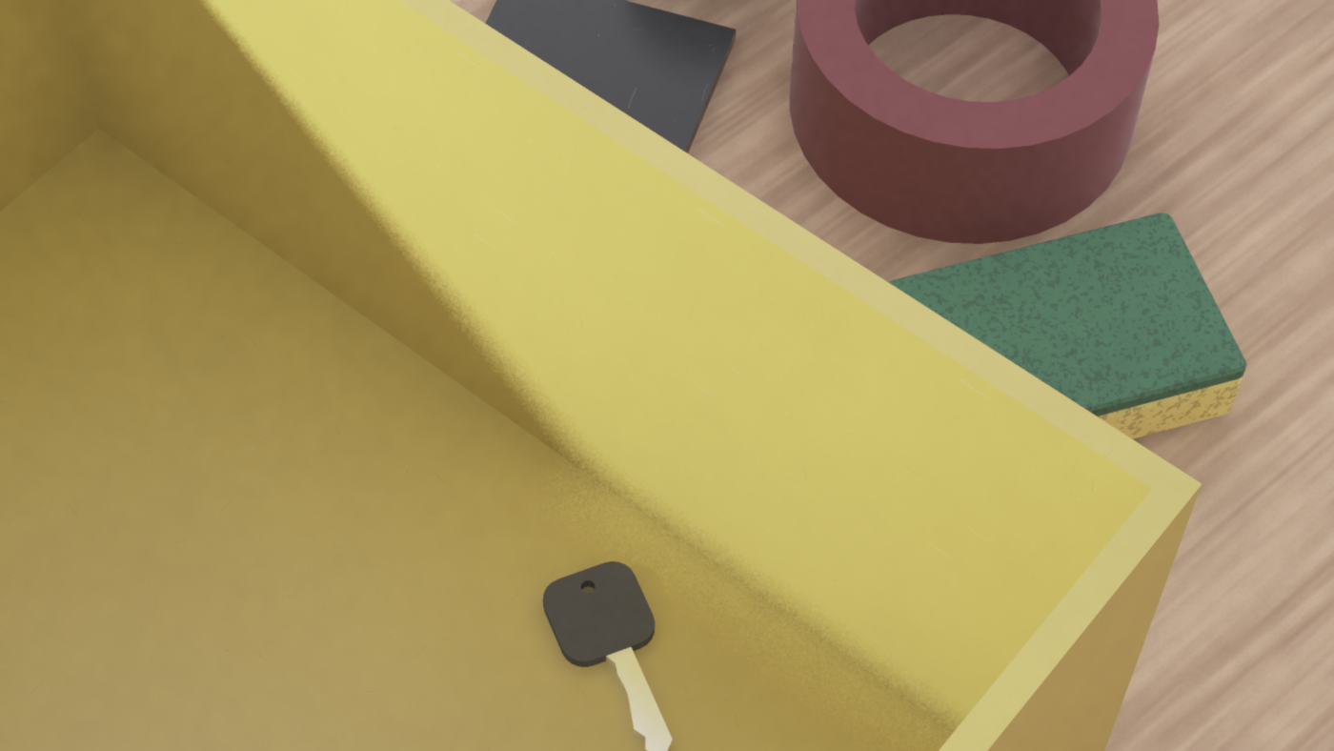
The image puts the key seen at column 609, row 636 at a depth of 0.710 m.
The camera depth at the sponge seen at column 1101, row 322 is 0.745 m.
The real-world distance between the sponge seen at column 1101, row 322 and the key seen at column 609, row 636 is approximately 0.172 m.
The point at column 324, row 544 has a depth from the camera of 0.730 m.
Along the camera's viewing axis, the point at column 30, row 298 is 0.775 m out.
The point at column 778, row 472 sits 0.661 m from the camera.
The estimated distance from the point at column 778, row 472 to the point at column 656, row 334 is 0.048 m.
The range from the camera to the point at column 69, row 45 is 0.774 m.
